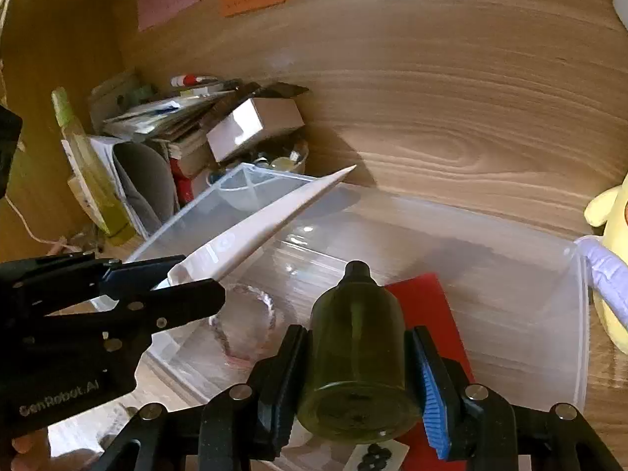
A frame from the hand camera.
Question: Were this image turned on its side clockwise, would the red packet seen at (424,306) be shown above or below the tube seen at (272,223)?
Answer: Below.

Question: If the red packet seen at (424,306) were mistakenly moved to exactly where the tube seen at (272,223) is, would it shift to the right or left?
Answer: Left.

